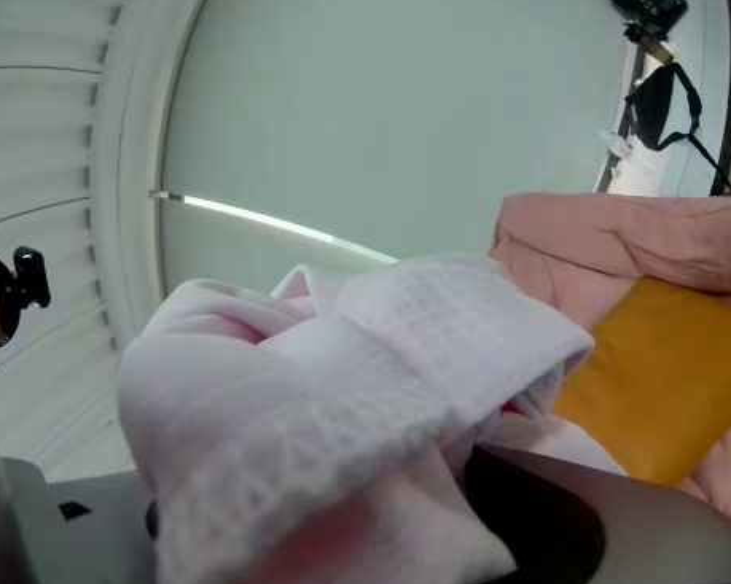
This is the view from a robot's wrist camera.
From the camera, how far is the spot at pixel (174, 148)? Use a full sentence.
Seen from the camera, the spot at pixel (174, 148) lies at a depth of 99.4cm.
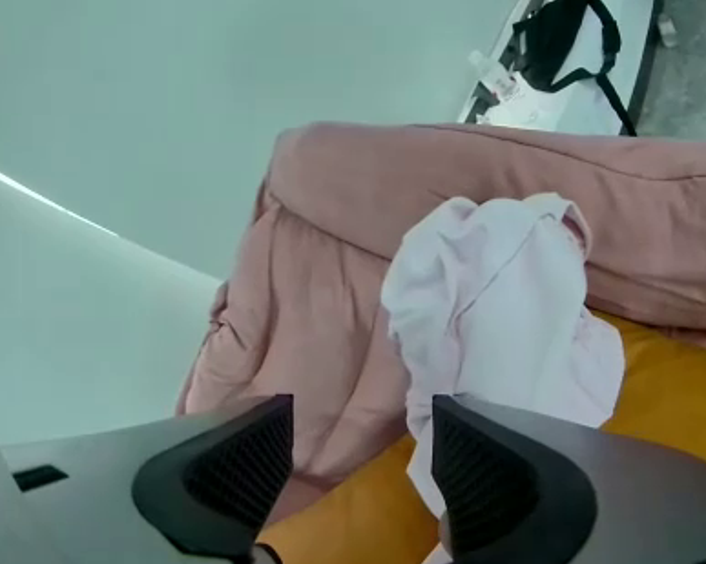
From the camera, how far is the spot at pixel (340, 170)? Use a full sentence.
Seen from the camera, the spot at pixel (340, 170) lies at a depth of 34.0cm.
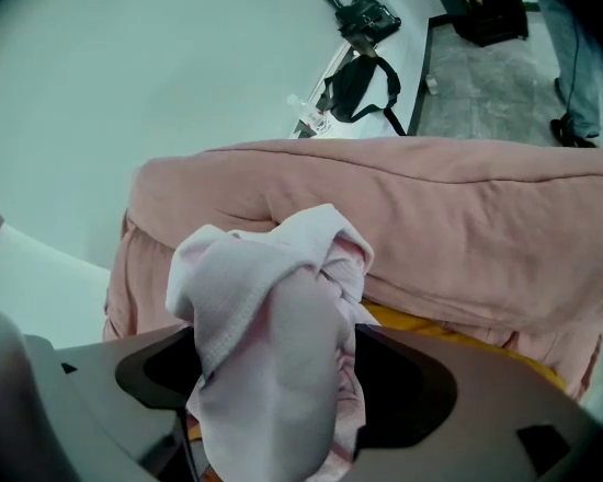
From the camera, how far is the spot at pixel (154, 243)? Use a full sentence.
Seen from the camera, the spot at pixel (154, 243) lies at a depth of 24.0cm.
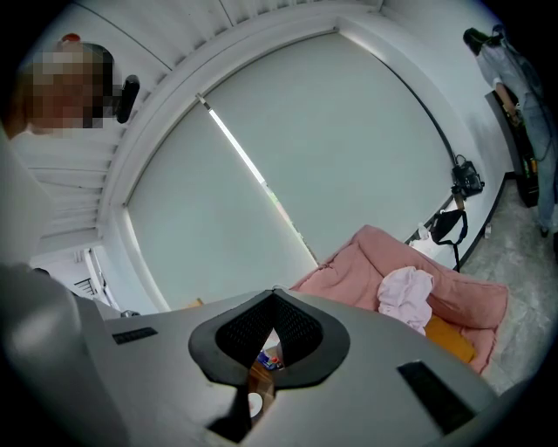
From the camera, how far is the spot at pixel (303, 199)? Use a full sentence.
Seen from the camera, the spot at pixel (303, 199) lies at a depth of 82.6cm.
